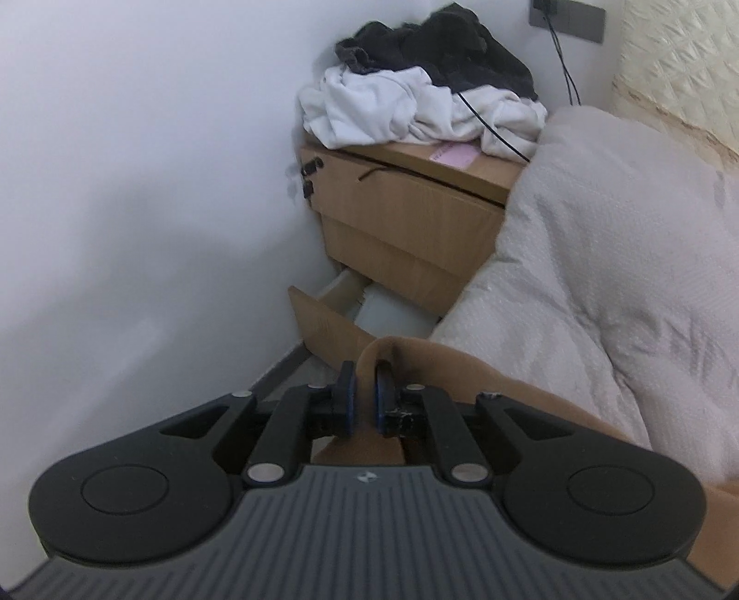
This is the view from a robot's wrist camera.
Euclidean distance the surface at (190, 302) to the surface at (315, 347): 36.4 centimetres
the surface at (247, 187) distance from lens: 56.9 centimetres
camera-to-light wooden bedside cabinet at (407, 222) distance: 56.6 centimetres
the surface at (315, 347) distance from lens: 86.9 centimetres
